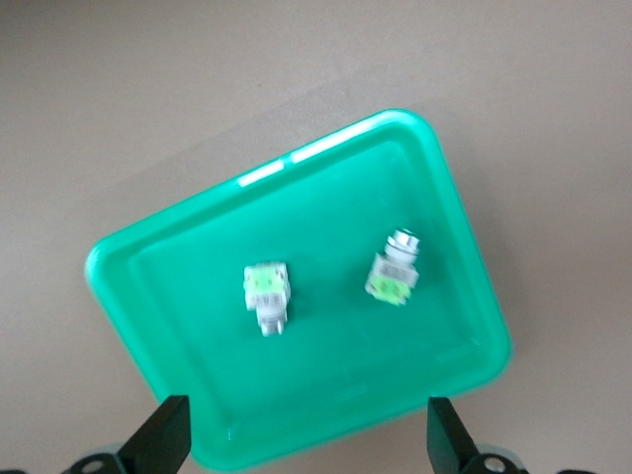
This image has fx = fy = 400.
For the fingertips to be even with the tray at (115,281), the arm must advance 8.0in.
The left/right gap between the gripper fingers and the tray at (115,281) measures 7.5in to the left.
